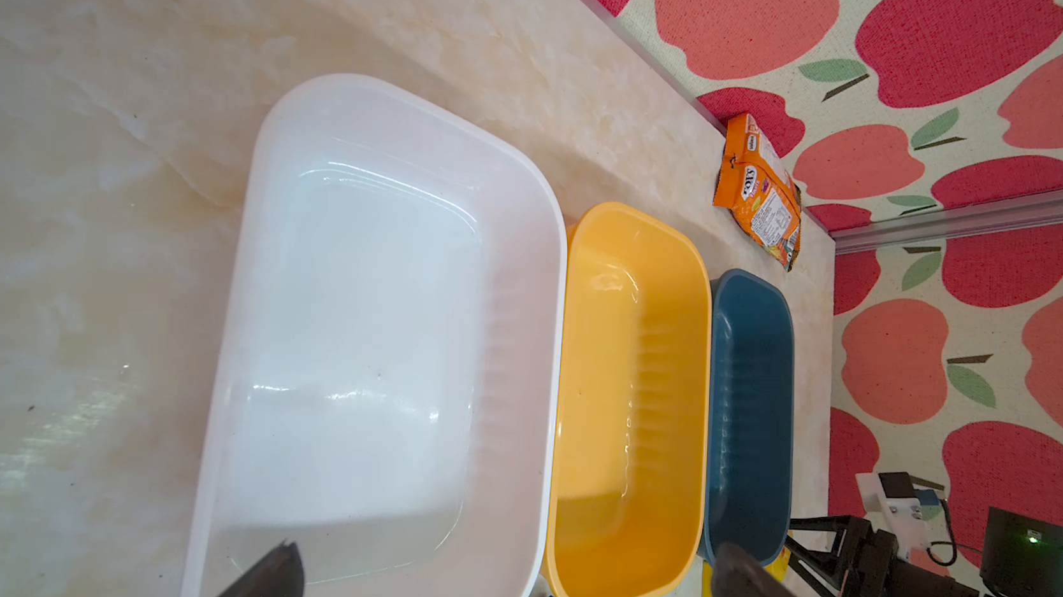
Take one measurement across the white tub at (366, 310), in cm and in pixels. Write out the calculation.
True span ≈ 16.2 cm
Opposite edges: (215, 376), (552, 430)
Span in the image = √((552 - 215)² + (430 - 376)²) = 341 px
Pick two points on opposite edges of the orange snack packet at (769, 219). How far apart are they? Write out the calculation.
True span ≈ 17.2 cm
Opposite edges: (725, 145), (795, 261)
Span in the image = √((795 - 725)² + (261 - 145)²) = 135 px
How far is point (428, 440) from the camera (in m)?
0.265
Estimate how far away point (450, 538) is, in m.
0.267
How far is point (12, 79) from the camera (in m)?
0.168
